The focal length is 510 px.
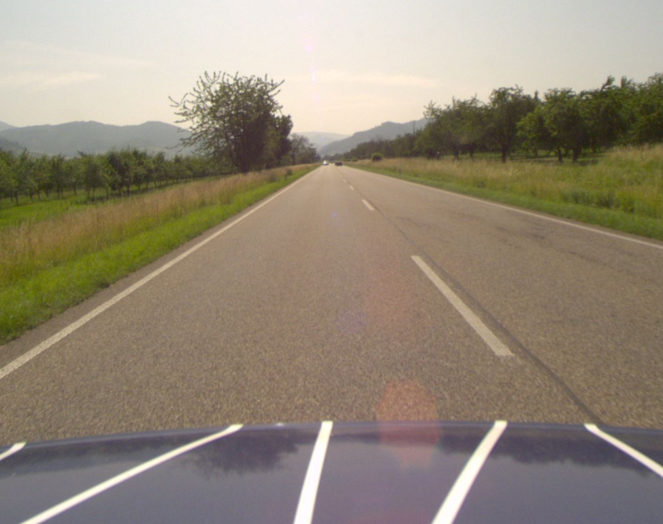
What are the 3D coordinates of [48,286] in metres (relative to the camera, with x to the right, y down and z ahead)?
(-4.19, 0.34, 7.75)

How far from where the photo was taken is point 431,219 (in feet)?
44.7

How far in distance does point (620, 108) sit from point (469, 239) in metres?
37.9

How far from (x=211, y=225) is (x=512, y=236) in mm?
7430

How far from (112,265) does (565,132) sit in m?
35.9

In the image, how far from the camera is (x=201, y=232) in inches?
490

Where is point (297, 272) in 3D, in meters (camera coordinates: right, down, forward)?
(-0.52, 0.13, 8.02)

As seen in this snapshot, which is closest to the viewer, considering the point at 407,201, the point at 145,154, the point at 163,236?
the point at 163,236

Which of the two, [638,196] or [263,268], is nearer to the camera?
[263,268]

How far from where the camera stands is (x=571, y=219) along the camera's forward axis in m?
11.8

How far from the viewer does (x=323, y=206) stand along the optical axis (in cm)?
1872

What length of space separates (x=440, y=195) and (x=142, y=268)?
15.1 m

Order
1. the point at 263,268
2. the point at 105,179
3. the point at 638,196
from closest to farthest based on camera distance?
the point at 263,268
the point at 638,196
the point at 105,179

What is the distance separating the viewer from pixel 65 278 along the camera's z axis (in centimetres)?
851

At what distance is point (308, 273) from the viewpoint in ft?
25.9

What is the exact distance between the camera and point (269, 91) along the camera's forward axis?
4713cm

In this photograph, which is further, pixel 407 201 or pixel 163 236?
pixel 407 201

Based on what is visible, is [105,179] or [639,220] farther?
[105,179]

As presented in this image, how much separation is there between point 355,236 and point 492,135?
4619 cm

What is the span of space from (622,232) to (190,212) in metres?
14.3

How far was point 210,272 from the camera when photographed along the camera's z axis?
812 centimetres

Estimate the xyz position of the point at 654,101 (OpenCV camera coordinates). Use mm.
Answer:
(26157, -12858, 40117)

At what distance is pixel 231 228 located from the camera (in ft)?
44.1
